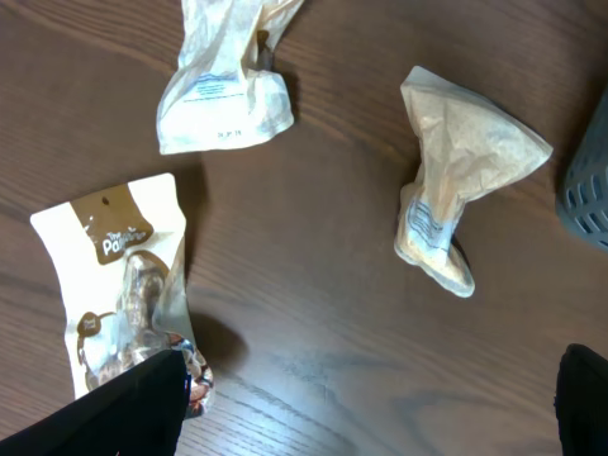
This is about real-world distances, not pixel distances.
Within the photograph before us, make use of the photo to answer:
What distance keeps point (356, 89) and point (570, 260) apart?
0.885 feet

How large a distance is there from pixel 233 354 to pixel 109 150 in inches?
9.27

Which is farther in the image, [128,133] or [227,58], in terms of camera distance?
[128,133]

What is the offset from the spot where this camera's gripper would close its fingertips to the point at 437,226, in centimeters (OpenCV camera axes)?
(10.1, -3.5, 23.4)

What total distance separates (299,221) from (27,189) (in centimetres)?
27.0

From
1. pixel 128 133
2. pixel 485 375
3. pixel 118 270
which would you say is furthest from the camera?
pixel 128 133

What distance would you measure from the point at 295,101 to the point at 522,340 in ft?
1.047

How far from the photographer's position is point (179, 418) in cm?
9.6

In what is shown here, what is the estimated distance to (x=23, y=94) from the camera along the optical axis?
445 mm

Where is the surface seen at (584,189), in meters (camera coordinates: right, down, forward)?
(0.231, -0.032, 0.315)

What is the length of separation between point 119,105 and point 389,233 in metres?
0.300

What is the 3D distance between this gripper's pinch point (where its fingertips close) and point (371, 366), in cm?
30.2

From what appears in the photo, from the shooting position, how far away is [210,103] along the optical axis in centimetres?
37.5

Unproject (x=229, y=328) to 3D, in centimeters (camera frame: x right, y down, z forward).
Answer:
(-6.8, 9.4, 39.3)

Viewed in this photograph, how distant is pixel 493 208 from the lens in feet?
1.263

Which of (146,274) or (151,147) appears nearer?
(146,274)

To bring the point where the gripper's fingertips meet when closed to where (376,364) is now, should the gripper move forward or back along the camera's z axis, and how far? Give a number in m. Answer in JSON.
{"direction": "forward", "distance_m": 0.281}

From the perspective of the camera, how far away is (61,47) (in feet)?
1.473

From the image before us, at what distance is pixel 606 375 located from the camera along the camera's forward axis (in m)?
0.073

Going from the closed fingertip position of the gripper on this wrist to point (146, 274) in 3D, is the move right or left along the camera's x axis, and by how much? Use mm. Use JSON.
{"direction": "left", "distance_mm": 142}

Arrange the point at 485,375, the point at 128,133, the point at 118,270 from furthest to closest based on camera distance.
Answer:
the point at 128,133
the point at 118,270
the point at 485,375

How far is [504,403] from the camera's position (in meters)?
0.360

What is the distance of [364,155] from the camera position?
404 mm

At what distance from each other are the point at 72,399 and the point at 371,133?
1.234 ft

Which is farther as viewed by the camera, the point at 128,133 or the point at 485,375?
the point at 128,133

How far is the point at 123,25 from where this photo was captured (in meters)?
0.447

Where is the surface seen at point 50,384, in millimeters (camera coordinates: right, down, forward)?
(-233, 144, 402)
